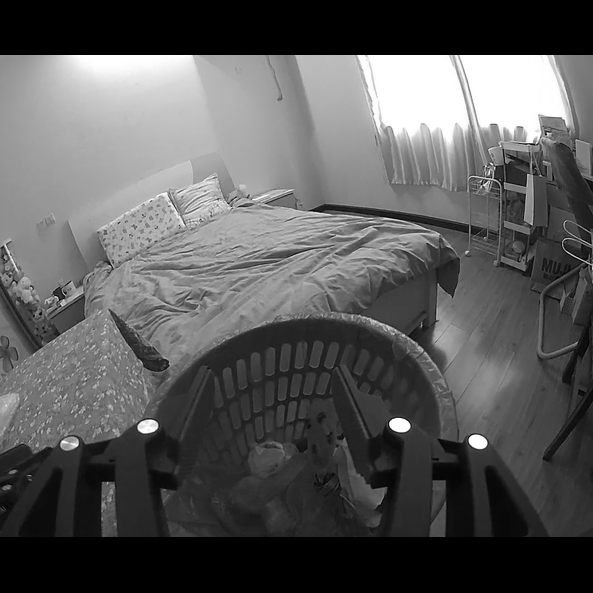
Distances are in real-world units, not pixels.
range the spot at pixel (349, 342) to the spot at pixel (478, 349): 109 cm
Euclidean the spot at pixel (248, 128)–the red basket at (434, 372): 295 cm
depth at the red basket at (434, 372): 20 cm
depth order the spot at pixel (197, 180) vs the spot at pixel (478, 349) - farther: The spot at pixel (197, 180)
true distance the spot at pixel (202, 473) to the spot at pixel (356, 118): 289 cm
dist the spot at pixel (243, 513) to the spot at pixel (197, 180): 252 cm
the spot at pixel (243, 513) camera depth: 24 cm
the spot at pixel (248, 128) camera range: 247 cm
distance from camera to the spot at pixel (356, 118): 228 cm
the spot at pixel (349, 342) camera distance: 30 cm
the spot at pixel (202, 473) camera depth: 24 cm
